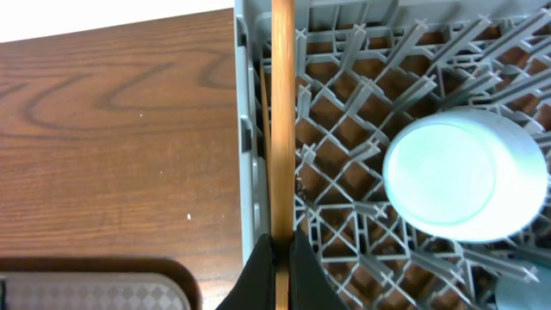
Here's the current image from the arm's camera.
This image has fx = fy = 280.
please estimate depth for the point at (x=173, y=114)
348 mm
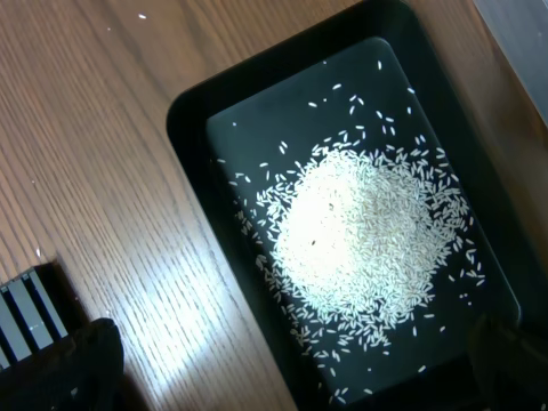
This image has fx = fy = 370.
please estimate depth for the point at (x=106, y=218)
304 mm
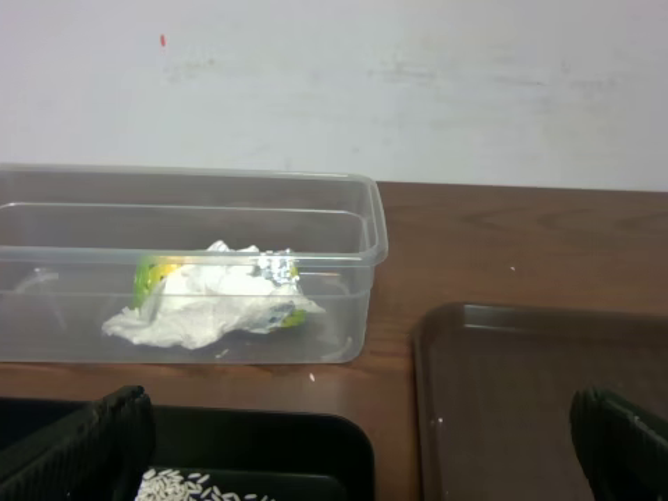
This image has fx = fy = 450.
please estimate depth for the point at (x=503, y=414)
292 mm
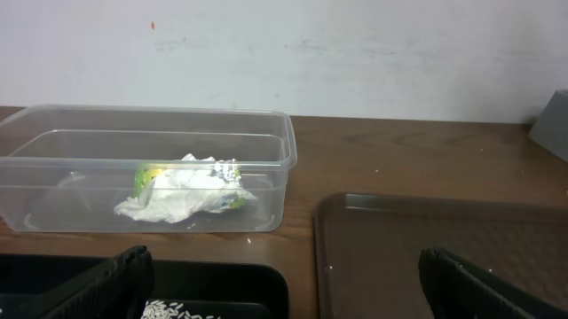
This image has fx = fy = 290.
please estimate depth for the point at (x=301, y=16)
529 mm
